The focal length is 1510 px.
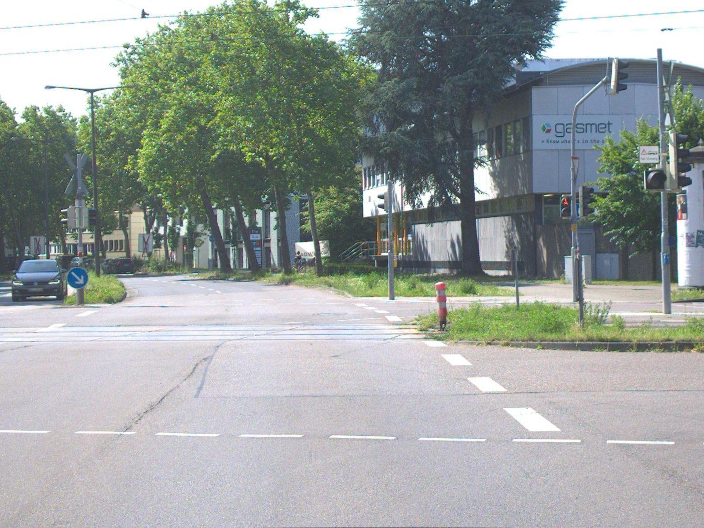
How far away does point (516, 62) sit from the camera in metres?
64.4

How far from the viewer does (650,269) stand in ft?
198

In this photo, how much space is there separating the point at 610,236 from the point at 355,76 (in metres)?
12.7

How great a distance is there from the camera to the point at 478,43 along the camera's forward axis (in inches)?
2561

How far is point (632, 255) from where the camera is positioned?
61.1 metres

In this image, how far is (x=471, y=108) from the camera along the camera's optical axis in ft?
213

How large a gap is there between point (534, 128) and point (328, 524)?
60898mm

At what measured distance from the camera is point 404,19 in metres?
65.9

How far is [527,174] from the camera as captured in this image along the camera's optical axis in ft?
228

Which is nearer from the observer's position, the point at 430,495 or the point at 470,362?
the point at 430,495

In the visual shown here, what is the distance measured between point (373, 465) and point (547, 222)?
58.4 metres

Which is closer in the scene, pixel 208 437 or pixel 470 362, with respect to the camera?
pixel 208 437

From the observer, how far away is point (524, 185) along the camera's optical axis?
229 ft

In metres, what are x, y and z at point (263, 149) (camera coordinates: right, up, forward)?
(-4.13, 5.29, 70.31)

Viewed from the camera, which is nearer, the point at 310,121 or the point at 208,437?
the point at 208,437

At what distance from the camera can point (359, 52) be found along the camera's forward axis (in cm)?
6831

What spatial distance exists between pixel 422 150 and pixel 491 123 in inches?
474

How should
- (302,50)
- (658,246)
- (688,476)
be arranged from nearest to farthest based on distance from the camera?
(688,476)
(658,246)
(302,50)

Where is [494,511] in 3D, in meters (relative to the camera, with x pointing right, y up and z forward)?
(0.81, -1.39, 8.53)

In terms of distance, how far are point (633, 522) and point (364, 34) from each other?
60.0m

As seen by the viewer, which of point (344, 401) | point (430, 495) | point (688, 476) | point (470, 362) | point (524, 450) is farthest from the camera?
point (470, 362)

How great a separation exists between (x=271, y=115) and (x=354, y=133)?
1105 centimetres

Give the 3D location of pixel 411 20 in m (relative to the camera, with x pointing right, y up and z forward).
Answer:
(2.60, 10.54, 65.55)
